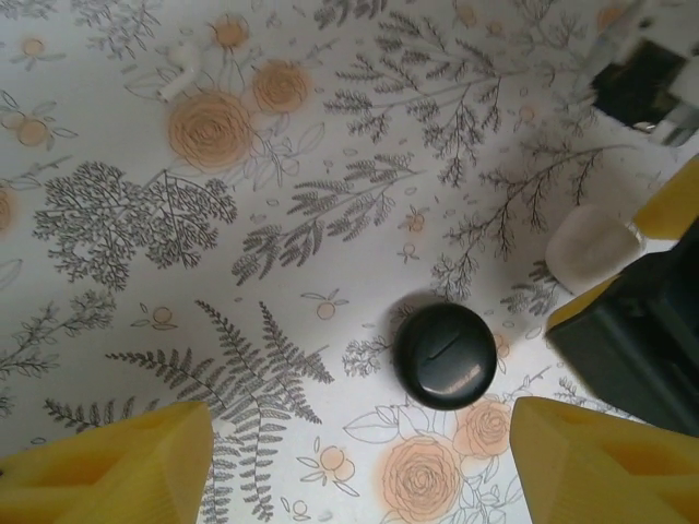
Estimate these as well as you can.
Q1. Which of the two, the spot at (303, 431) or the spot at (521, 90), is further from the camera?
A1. The more distant is the spot at (521, 90).

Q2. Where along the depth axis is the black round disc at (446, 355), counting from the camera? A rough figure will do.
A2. Looks like 190 millimetres.

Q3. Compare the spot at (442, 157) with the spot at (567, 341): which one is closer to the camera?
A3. The spot at (567, 341) is closer.

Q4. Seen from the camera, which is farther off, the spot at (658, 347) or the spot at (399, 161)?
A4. The spot at (399, 161), I'd say.

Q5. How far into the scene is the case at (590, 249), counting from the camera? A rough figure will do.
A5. Approximately 211 millimetres.

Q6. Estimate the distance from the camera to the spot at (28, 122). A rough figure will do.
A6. About 192 millimetres from the camera.

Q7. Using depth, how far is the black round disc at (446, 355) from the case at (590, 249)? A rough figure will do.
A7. About 93 millimetres, straight-line.

